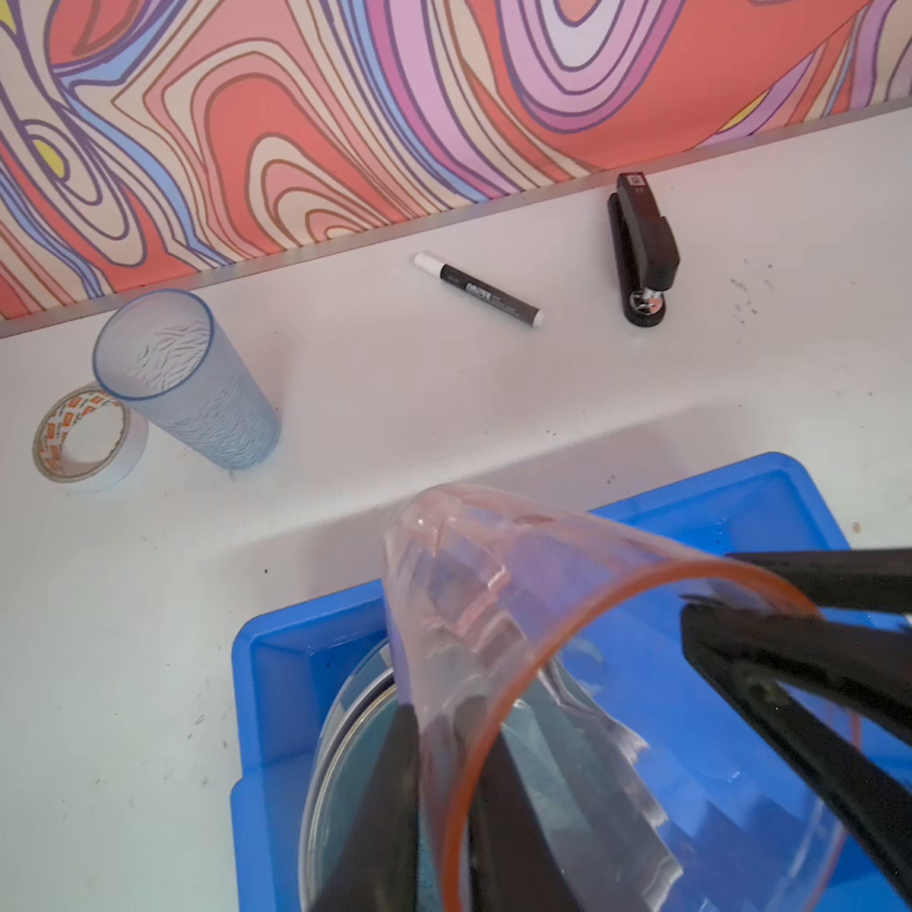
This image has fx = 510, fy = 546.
(1) Given that the blue plastic bin @ [755, 505] won't move, must the bluish tumbler go left or right to reach it?
(A) left
(B) right
Solution: (B) right
(2) In the image, should the blue plastic bin @ [755, 505] move up or down to reach the bluish tumbler?
(A) up
(B) down
Solution: (A) up
(3) Which horizontal side of the robot's hand does the black stapler occupy in the photo?
(A) left
(B) right
Solution: (B) right
(4) In the image, going from the black stapler to the blue plastic bin @ [755, 505], is the direction up or down?
(A) down
(B) up
Solution: (A) down
